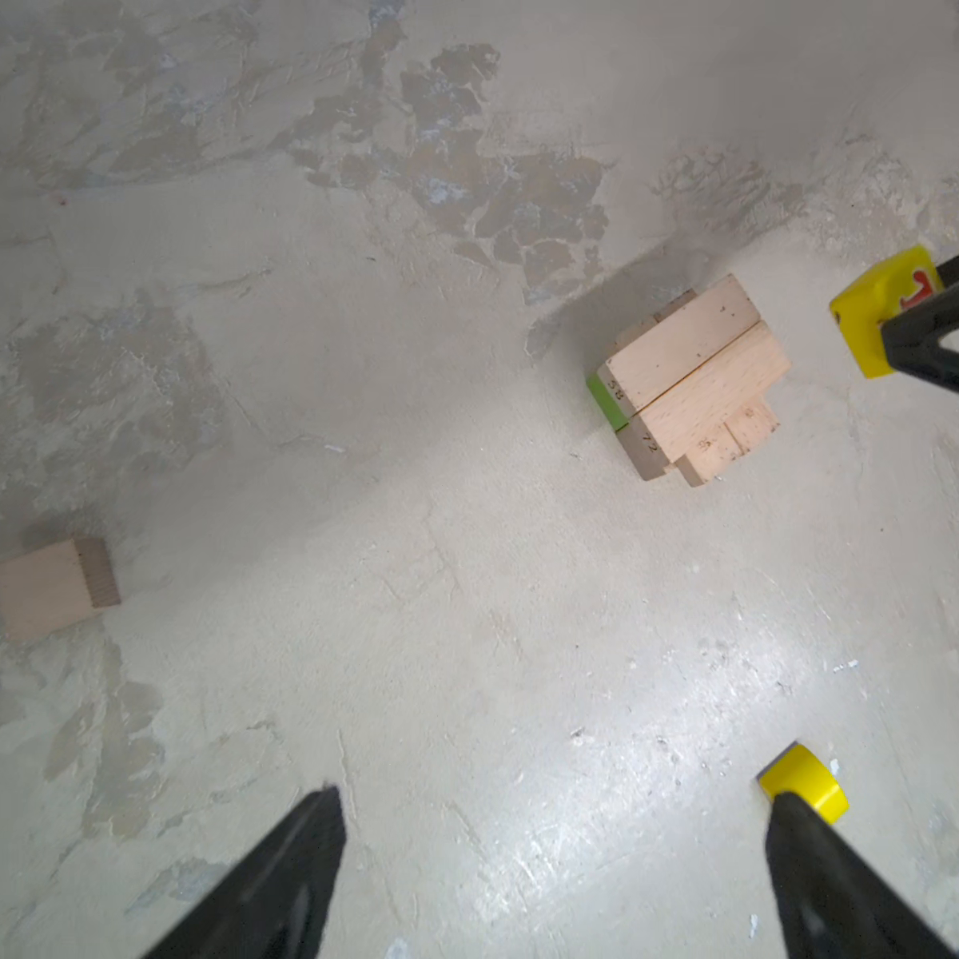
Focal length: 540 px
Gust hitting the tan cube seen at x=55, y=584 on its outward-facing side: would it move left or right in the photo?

Right.

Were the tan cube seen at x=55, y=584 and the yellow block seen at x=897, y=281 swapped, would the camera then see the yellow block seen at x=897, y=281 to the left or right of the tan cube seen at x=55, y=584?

Left.

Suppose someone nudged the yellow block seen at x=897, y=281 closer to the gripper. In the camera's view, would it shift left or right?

Left.

